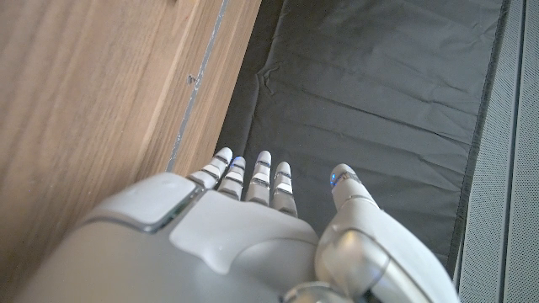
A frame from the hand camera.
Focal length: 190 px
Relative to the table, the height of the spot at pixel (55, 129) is 0.0 centimeters.
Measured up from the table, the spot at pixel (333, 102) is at 30.3 centimeters.
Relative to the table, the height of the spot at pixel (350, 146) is 39.1 centimeters.
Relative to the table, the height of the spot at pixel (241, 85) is 1.7 centimeters.
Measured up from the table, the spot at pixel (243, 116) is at 5.0 centimeters.
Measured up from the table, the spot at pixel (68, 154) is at 0.0 centimeters.
